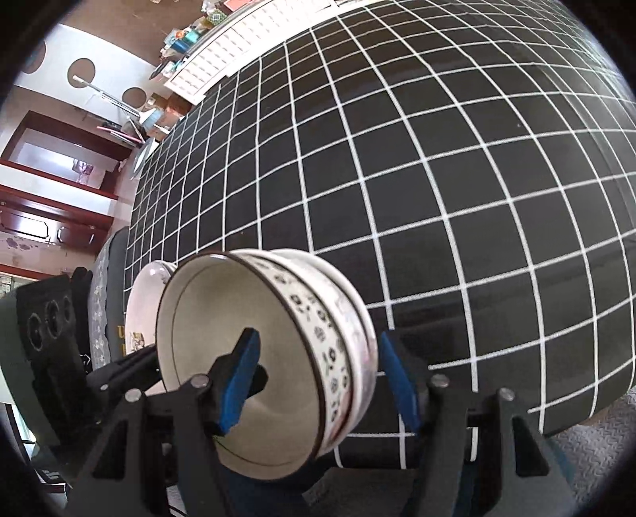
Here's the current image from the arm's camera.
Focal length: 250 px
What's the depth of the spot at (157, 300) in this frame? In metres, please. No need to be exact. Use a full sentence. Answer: The spot at (157, 300) is at a depth of 0.26 metres.
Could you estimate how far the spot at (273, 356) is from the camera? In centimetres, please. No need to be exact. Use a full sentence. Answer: Measured from the camera, the spot at (273, 356) is 13 centimetres away.
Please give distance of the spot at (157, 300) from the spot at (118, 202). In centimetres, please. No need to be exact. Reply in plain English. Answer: Straight-line distance, the spot at (157, 300) to the spot at (118, 202): 293 centimetres.
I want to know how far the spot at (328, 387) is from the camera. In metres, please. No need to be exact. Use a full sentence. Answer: The distance from the camera to the spot at (328, 387) is 0.07 metres.
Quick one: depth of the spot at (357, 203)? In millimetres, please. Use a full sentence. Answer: The spot at (357, 203) lies at roughly 176 millimetres from the camera.
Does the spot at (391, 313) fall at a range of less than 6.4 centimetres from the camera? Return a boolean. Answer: false
